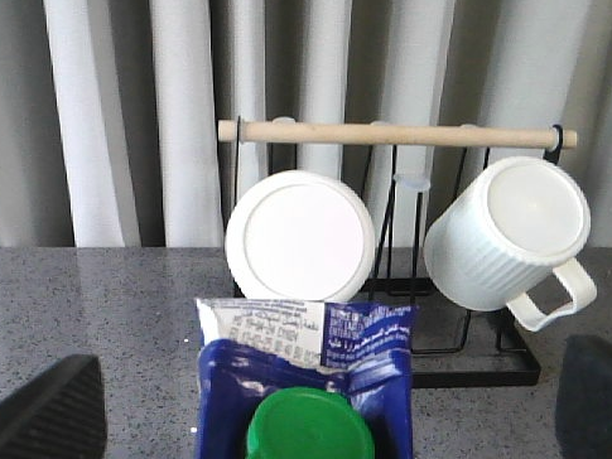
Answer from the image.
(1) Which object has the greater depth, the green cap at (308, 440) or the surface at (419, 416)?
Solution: the surface at (419, 416)
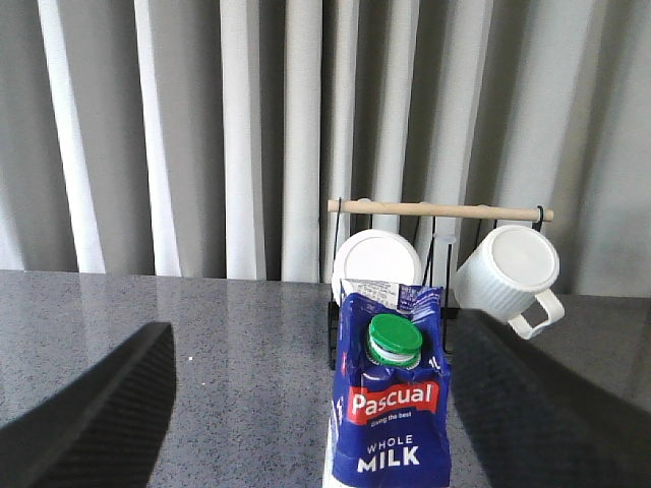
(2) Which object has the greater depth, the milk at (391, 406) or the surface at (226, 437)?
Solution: the surface at (226, 437)
